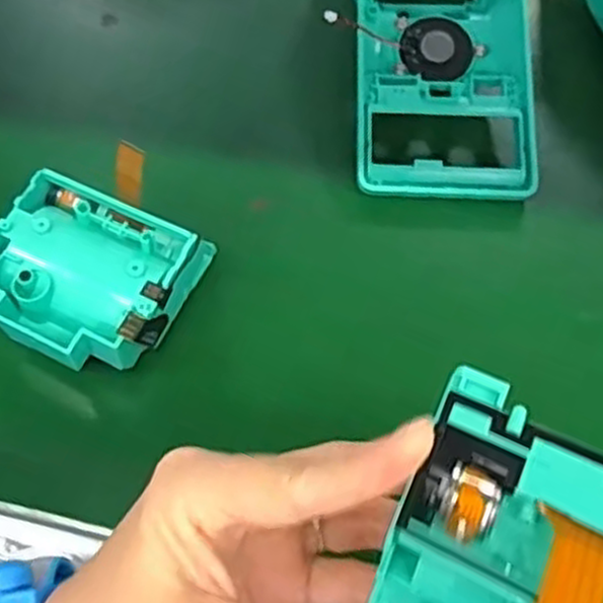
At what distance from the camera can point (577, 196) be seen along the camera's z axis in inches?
14.54

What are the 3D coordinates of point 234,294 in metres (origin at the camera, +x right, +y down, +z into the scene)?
(-0.030, -0.005, 0.330)

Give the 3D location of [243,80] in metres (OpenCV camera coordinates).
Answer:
(-0.031, -0.118, 0.395)

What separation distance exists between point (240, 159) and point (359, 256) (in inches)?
3.03

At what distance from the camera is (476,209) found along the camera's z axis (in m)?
0.364

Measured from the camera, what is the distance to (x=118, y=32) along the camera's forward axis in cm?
39.9

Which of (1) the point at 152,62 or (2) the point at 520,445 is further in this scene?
(1) the point at 152,62

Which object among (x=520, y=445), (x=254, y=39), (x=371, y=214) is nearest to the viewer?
(x=520, y=445)

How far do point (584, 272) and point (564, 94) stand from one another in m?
0.099

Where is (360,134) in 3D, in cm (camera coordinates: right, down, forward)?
(2.6, -7.9, 35.3)

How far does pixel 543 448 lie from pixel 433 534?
33mm

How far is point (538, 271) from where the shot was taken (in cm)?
35.2

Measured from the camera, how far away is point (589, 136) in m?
0.385

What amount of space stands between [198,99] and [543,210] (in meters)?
0.176

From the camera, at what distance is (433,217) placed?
14.21 inches

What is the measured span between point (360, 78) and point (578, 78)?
0.393 ft

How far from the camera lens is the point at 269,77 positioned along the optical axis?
39.6 centimetres

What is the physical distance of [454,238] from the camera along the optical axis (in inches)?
14.05

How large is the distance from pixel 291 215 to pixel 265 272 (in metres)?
0.034

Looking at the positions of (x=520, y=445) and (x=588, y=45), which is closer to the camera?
(x=520, y=445)

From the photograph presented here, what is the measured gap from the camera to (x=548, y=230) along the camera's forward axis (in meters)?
0.361

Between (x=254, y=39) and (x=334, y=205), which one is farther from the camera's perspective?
(x=254, y=39)

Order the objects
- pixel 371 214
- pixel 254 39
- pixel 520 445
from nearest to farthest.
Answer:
1. pixel 520 445
2. pixel 371 214
3. pixel 254 39
